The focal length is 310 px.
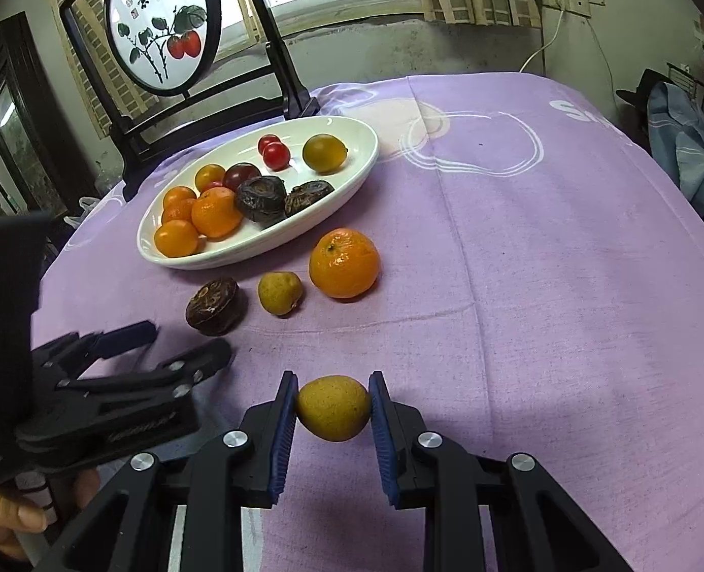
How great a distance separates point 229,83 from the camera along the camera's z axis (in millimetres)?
367

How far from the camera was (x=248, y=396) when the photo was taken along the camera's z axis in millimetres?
160

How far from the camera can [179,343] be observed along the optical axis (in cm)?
19.6

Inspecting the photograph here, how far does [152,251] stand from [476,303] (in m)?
0.259

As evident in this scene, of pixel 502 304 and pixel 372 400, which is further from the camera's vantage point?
pixel 502 304

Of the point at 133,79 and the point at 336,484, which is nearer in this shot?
the point at 336,484

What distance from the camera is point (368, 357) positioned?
0.162 m

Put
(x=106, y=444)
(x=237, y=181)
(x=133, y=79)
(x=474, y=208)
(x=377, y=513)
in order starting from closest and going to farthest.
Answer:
(x=106, y=444) → (x=377, y=513) → (x=474, y=208) → (x=237, y=181) → (x=133, y=79)

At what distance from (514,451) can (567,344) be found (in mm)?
63

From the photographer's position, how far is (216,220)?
23.7 cm

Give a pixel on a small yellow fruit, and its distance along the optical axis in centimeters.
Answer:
(279, 293), 18.1 centimeters

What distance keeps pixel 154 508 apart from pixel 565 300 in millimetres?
202

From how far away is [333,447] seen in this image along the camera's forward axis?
0.133 meters

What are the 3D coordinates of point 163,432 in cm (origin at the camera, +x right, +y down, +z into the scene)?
(-7.6, 5.9, 10.0)

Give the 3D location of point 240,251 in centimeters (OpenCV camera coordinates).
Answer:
(-7.4, -2.4, 19.9)

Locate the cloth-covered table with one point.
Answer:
(535, 260)

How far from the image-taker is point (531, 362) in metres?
0.135

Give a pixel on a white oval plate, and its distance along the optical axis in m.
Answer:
(358, 179), 0.218 m

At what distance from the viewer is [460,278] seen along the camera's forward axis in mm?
180

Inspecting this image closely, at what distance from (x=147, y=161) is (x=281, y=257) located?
47.0 cm

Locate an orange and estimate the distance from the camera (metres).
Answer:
(343,262), 0.175 metres

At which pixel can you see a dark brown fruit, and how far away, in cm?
[215,305], 18.1 cm

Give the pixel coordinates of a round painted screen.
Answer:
(161, 22)
